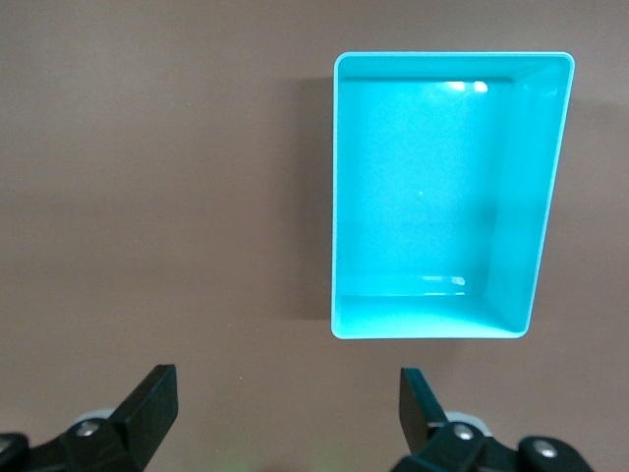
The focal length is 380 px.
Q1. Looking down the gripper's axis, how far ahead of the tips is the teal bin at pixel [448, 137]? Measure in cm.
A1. 35.2 centimetres or so.

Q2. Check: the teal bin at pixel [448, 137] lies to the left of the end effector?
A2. no

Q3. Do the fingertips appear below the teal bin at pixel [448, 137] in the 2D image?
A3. Yes.

